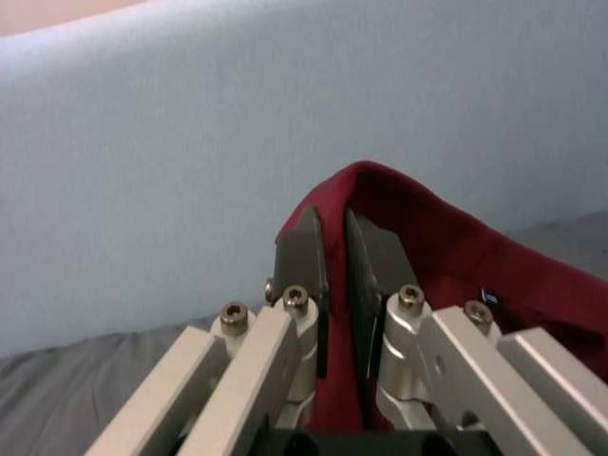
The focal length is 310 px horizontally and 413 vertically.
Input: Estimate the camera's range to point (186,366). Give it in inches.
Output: 3 inches
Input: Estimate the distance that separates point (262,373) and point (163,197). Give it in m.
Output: 0.48 meters
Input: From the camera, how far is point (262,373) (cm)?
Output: 7 centimeters
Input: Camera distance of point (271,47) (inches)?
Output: 17 inches
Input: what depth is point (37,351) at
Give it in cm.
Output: 55 centimeters
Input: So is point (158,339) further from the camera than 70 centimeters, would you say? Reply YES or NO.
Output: NO
